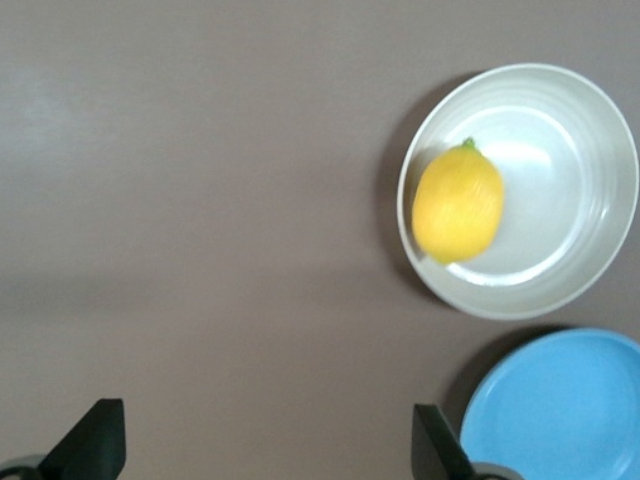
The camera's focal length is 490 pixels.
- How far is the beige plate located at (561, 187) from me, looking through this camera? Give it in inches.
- Around 16 in.
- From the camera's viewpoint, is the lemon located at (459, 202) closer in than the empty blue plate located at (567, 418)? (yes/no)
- Yes.
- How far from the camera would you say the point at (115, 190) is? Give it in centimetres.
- Around 36 cm.
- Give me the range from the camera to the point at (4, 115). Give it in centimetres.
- Around 34 cm.
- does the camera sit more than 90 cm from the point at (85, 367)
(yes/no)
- No.
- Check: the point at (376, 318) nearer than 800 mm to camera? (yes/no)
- Yes.
